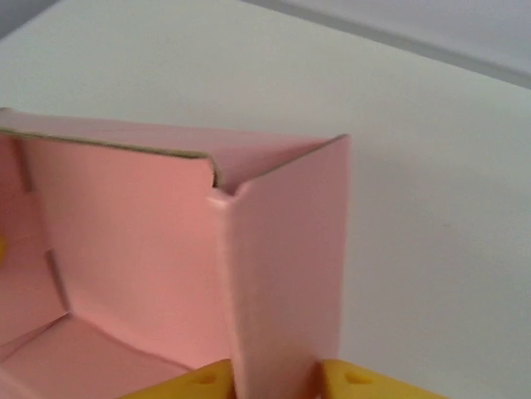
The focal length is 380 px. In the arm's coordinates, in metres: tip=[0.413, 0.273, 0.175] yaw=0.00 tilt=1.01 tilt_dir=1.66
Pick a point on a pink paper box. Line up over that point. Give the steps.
Pink paper box: pixel (171, 250)
Where the gripper would land: (285, 373)
Error right in the image ≈ -0.050 m
Error up in the image ≈ 0.054 m
Image right, in the arm's axes = (cos(yaw), sin(yaw)) = (cos(0.00), sin(0.00)) = (1.000, 0.000)
Image up, in the arm's axes = (-sin(yaw), cos(yaw)) = (0.000, 1.000)
Move = error right × image right + error up × image up = -0.050 × (1.000, 0.000) + 0.054 × (0.000, 1.000) = (-0.050, 0.054) m
Target = tip + move = (0.413, 0.273) + (-0.050, 0.054) = (0.363, 0.327) m
Distance to move = √((-0.050)² + 0.054²) = 0.074 m
Lined up before the move (within 0.02 m)? 0.074 ≥ 0.02, so no
